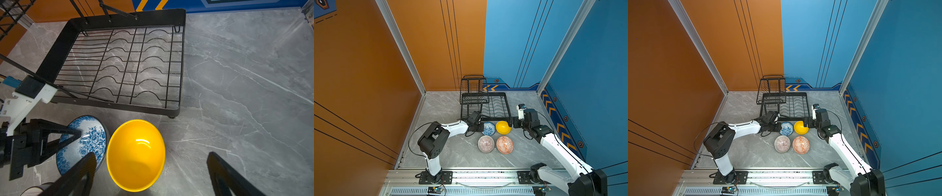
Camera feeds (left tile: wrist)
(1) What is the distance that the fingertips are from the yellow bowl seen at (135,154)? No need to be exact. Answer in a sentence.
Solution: The fingertips are 165 mm from the yellow bowl seen at (135,154).
